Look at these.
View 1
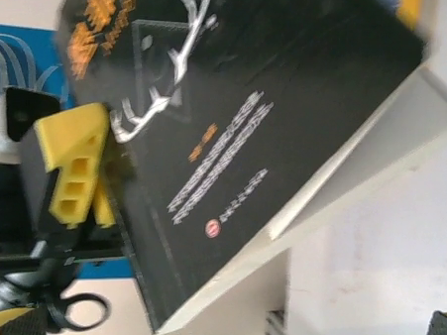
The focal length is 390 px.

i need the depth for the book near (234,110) ~13.1 centimetres
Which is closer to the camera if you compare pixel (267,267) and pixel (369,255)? pixel (369,255)
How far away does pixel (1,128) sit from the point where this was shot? ~25.9 centimetres
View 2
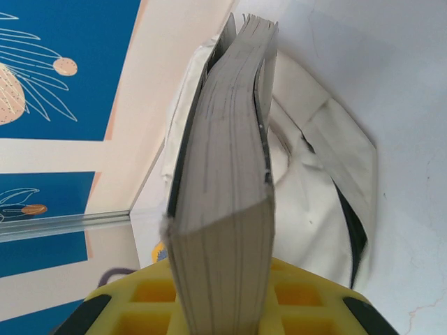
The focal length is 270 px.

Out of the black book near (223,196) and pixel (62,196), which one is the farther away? pixel (62,196)
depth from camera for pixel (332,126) ~28.9 centimetres
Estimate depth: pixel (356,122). ~26.8 centimetres
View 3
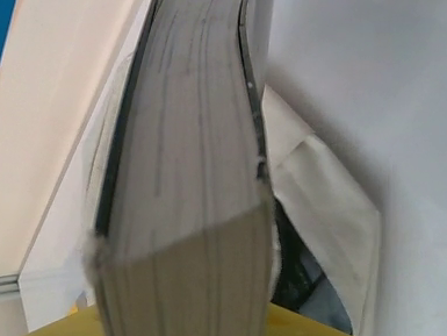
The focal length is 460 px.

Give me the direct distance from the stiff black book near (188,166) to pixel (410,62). ~26.6 centimetres
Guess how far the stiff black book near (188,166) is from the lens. ~5.3 centimetres
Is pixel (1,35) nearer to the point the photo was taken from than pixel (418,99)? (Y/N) N
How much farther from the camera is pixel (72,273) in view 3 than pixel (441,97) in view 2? 48.6 centimetres
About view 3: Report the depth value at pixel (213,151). ~5.5 centimetres
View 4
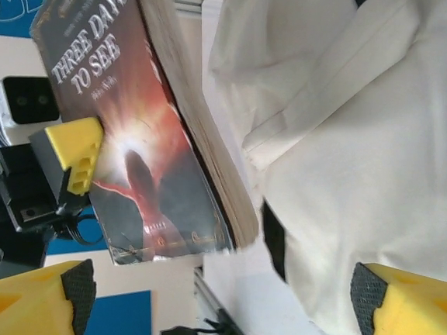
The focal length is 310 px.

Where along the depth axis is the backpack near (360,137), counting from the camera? ~21.2 centimetres
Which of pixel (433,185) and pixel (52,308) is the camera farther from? pixel (433,185)
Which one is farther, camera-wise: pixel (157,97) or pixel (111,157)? pixel (111,157)
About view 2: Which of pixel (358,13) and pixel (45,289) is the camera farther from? pixel (45,289)
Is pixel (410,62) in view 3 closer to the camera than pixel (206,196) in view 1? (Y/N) N
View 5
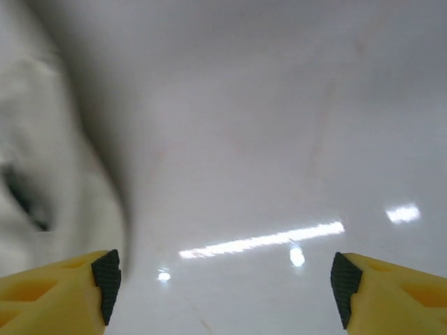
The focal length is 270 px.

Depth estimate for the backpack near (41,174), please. ~16.8 centimetres
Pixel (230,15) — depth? ~15.5 centimetres
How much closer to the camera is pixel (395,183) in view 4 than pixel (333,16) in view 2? 9.1 centimetres
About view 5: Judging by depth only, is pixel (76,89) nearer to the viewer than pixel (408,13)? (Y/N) N
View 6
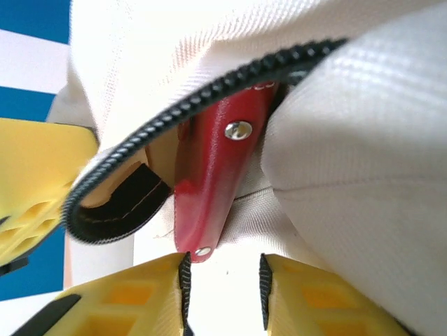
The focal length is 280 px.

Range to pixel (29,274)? ~54.4 centimetres
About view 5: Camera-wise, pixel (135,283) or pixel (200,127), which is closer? pixel (200,127)
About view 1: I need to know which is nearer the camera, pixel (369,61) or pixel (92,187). pixel (369,61)
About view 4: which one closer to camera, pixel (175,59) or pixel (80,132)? pixel (175,59)
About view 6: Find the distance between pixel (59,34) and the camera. ~56.0 centimetres
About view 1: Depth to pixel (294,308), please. ~63.7 centimetres
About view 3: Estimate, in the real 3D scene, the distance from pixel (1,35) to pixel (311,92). ~38.9 centimetres
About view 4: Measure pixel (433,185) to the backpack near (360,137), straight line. ~5.4 centimetres
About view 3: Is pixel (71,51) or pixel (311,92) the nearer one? pixel (311,92)
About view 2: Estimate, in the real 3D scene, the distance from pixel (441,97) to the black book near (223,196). ~24.3 centimetres
